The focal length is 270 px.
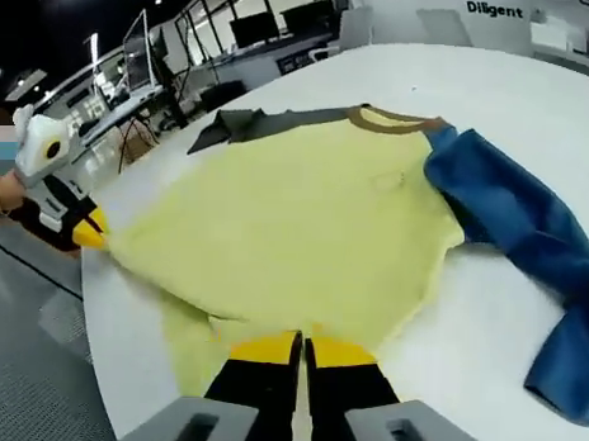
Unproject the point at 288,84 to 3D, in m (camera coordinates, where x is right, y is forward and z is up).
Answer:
(-0.016, 0.652, 0.365)

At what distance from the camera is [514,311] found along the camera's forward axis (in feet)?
0.380

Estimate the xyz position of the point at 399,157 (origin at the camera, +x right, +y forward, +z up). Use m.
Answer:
(0.109, 0.258, 0.065)

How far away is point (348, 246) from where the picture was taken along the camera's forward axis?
195mm

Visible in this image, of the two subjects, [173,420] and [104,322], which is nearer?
[173,420]

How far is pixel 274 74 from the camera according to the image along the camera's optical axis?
198.9 centimetres

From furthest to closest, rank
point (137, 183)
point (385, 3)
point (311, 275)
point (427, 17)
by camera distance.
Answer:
point (385, 3), point (427, 17), point (137, 183), point (311, 275)

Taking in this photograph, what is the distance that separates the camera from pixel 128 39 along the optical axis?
1.955 ft

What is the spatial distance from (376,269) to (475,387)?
10.2cm

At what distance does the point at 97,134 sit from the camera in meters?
0.528

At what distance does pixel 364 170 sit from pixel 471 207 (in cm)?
12.6

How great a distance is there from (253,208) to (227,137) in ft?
0.791

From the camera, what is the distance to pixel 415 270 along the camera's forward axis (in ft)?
0.519

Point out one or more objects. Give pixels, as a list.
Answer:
- blue sleeve (537, 264)

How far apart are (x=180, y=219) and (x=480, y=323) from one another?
0.981 ft

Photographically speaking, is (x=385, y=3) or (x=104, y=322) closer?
(x=104, y=322)

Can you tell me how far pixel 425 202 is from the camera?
196mm

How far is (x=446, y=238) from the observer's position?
0.504ft
